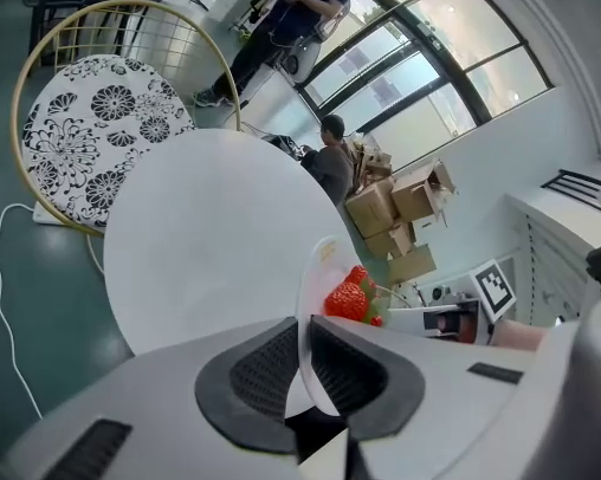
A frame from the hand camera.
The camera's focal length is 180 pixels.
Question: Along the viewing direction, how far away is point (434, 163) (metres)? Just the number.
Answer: 2.030

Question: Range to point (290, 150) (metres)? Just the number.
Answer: 1.460

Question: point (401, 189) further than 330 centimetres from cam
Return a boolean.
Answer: false

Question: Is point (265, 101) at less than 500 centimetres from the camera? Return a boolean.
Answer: true

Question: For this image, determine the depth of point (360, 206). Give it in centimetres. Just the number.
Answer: 228.4

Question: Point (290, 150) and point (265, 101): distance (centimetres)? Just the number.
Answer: 144.8

